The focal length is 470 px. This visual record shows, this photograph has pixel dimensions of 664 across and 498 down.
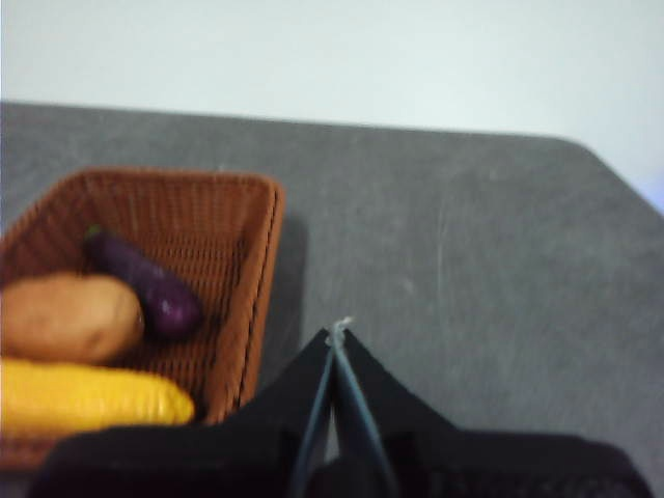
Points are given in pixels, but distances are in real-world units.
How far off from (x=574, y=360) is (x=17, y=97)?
829 mm

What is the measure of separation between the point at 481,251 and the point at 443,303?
9.9cm

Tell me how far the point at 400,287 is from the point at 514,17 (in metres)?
0.48

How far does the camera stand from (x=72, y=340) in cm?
26.5

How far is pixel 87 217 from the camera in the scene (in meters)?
0.41

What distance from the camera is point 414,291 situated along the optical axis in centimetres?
41.7

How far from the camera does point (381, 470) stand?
74 mm

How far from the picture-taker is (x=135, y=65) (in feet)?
2.29

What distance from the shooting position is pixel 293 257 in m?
0.45

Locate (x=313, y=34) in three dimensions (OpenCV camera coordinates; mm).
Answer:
(-38, -306, 676)

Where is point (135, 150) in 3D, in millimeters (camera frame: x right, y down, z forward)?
(-264, -125, 606)

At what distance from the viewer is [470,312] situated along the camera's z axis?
39.8 cm

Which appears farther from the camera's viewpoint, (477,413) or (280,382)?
(477,413)

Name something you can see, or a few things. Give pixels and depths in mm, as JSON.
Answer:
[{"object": "potato", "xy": [67, 316], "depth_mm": 268}, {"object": "yellow vegetable", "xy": [88, 398], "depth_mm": 244}, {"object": "basket", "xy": [223, 222], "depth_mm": 443}, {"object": "purple eggplant", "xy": [146, 283], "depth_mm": 315}]

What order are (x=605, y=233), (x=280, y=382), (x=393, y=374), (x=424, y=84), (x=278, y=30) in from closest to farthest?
(x=280, y=382) → (x=393, y=374) → (x=605, y=233) → (x=278, y=30) → (x=424, y=84)

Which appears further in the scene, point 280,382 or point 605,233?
point 605,233

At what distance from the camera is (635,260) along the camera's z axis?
48.0 cm

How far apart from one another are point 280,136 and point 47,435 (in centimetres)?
52.3
